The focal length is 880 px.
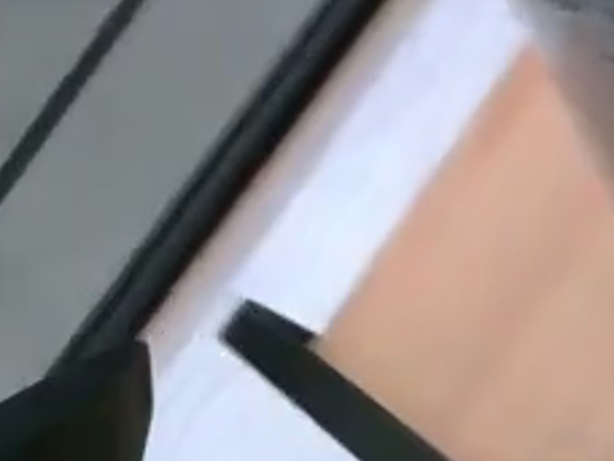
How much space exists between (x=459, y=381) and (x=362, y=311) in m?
0.031

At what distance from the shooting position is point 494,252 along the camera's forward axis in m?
0.201

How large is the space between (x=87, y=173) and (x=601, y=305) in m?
1.630

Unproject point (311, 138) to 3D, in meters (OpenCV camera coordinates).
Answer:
(0.002, -0.045, 0.427)

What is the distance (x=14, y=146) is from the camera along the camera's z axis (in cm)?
186.0

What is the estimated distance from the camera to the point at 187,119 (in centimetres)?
166.2

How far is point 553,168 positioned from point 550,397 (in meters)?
0.053

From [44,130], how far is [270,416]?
157.8cm

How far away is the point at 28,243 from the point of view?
5.715 ft

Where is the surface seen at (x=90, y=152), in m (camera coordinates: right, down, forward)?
(-0.430, -0.156, 1.750)

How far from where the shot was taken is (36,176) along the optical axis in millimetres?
1804

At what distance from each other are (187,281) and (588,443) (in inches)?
11.12

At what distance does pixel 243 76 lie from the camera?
1631 mm

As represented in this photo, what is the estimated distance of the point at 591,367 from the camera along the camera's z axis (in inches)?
7.14

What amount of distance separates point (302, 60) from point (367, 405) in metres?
0.285

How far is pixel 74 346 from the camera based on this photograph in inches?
16.83

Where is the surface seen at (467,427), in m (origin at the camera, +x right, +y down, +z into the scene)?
(0.035, 0.043, 0.190)

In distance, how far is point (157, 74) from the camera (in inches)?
68.57
